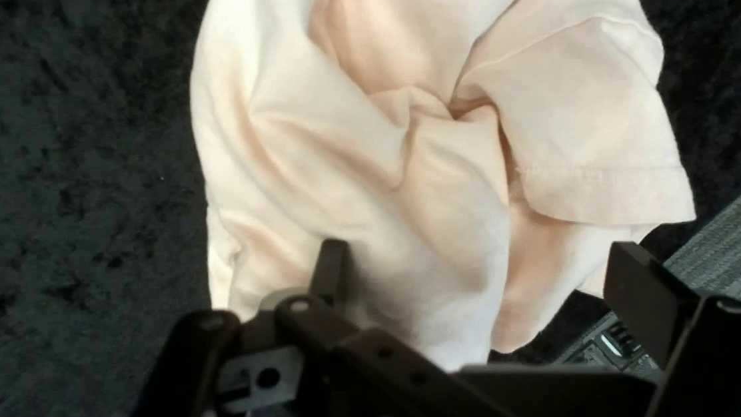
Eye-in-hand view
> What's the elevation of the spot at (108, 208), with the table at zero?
It's 0.000 meters up.
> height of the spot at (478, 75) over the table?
Its height is 0.042 meters.
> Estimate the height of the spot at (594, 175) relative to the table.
Its height is 0.055 meters.
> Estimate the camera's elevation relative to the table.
The camera is at 0.225 meters.
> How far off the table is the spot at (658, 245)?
Its height is 0.000 meters.
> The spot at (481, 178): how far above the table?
Its height is 0.060 meters.
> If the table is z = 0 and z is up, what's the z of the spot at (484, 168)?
It's 0.057 meters up.
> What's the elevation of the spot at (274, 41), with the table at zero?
Its height is 0.066 meters.
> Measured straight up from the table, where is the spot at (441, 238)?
It's 0.069 meters up.
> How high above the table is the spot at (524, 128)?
It's 0.048 meters up.
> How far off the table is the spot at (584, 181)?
It's 0.054 meters up.
